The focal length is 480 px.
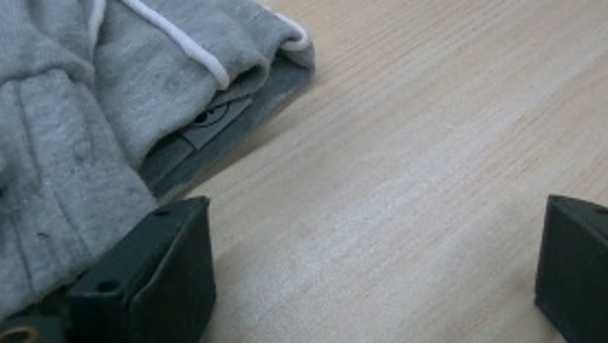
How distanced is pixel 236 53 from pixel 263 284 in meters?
0.054

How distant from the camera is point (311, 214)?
0.115 m

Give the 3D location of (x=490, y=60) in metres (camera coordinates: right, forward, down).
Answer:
(0.055, 0.139, -0.033)

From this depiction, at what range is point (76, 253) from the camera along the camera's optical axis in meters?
0.089

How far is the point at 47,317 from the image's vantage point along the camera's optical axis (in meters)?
0.064

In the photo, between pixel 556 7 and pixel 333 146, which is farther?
pixel 556 7

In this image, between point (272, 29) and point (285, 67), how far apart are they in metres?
0.011

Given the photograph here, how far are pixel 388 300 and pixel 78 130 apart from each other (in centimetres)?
7.3

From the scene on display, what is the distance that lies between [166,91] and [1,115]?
3.3 centimetres

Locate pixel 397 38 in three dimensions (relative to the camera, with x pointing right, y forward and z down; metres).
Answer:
(0.029, 0.146, -0.041)

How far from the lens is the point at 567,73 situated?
0.443ft

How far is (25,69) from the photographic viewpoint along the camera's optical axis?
102mm

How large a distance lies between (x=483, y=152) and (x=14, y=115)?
10.6cm

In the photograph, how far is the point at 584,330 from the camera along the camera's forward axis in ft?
0.241

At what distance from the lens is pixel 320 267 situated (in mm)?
108

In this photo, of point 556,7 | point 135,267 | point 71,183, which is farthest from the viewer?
point 556,7

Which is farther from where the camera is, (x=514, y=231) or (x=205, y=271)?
(x=514, y=231)

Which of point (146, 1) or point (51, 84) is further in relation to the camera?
point (146, 1)

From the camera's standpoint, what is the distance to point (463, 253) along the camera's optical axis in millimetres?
107

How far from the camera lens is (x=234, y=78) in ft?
0.374

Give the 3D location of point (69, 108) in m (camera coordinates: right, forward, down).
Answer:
(-0.047, 0.100, -0.012)

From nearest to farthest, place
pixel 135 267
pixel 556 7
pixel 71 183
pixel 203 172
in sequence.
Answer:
pixel 135 267
pixel 71 183
pixel 203 172
pixel 556 7
